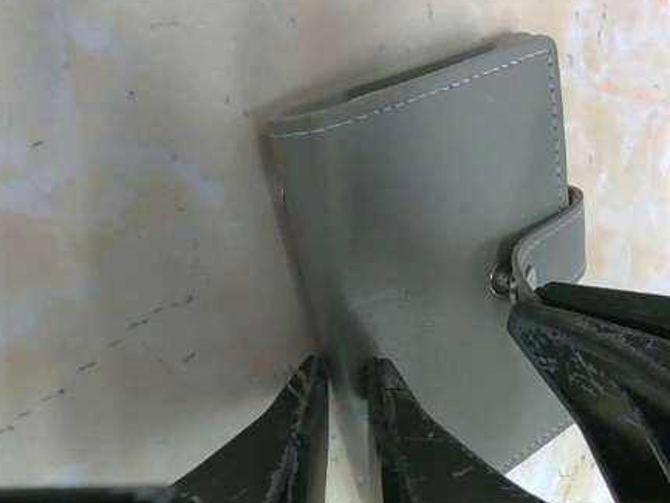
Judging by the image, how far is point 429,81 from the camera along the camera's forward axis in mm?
141

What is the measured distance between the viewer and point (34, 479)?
0.394 feet

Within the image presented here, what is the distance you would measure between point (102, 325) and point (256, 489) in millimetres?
58

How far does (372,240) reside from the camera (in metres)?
0.143

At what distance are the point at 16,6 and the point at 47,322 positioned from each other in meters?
0.052

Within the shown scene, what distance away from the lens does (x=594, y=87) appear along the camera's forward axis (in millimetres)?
196

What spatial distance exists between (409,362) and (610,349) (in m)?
0.049

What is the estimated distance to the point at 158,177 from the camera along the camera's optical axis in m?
0.126

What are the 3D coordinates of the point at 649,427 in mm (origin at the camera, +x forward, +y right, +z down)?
(118, 57, 32)

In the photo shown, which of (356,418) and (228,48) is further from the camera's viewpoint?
(356,418)

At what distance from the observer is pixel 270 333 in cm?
14.5

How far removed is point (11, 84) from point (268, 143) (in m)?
0.048

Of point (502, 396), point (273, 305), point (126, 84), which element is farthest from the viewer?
point (502, 396)

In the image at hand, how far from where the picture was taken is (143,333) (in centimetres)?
12.8

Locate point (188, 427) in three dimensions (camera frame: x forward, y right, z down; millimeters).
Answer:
(137, -30, 36)

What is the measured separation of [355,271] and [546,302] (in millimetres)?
43

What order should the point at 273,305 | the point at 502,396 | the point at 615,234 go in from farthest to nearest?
the point at 615,234 → the point at 502,396 → the point at 273,305

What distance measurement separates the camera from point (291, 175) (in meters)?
0.133

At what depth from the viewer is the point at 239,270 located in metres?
0.138

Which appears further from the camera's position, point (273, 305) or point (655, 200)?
point (655, 200)

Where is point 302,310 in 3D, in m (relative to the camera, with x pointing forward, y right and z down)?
(0.149, -0.007, 0.013)

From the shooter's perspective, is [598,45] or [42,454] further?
[598,45]

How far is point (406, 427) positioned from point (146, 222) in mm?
61
